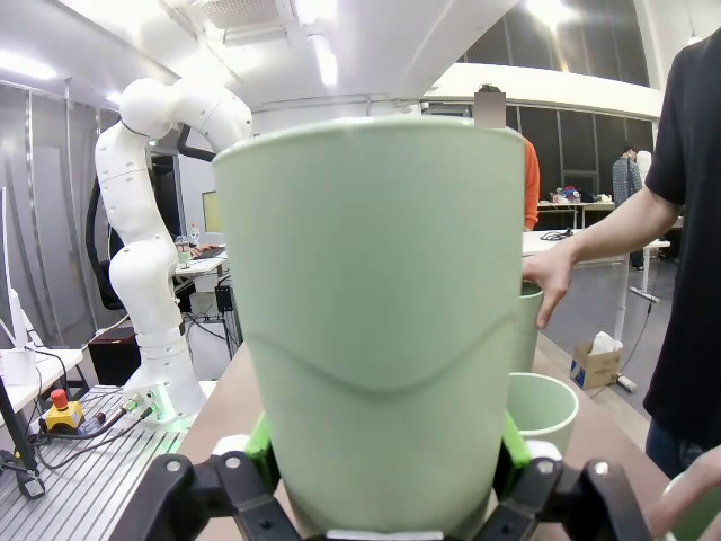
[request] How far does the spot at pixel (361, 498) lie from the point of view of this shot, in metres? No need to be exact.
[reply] 0.08
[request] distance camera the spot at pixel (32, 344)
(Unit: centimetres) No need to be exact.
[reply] 85
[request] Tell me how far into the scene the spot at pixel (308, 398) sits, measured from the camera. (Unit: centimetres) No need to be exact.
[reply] 8
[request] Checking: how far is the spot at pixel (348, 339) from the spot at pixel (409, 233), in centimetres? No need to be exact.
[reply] 2
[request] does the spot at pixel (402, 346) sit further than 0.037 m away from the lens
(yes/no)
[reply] Yes.
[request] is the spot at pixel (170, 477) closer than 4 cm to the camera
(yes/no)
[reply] No.
